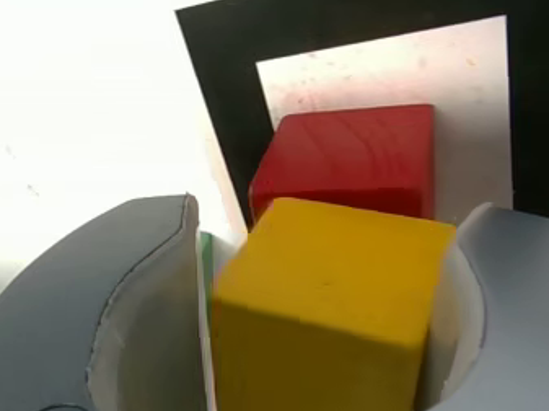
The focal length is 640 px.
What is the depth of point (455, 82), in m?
0.16
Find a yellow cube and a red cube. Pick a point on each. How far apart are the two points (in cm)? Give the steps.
Yellow cube: pixel (320, 304), depth ≈ 10.9 cm
Red cube: pixel (367, 160), depth ≈ 14.9 cm
Difference in the image plane ≈ 3.6 cm
Depth difference = 14.9 - 10.9 = 4.0 cm
Straight-line distance = √(difference in the image plane² + depth difference²) = √(3.6² + 4.0²) = 5.4 cm
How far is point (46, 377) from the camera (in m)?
0.08
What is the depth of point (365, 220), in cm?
12.5
